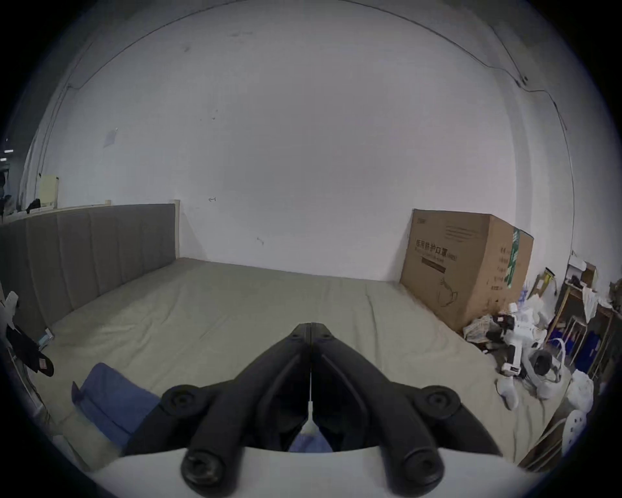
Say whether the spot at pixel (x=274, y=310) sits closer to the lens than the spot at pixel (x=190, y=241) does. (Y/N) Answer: Y.
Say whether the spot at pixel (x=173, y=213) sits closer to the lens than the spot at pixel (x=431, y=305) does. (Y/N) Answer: N.
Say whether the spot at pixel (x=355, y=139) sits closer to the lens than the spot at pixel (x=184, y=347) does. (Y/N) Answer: N.
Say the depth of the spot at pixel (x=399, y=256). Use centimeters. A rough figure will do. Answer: 111 centimeters.
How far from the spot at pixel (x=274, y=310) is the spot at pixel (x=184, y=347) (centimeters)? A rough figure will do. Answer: 34 centimeters.
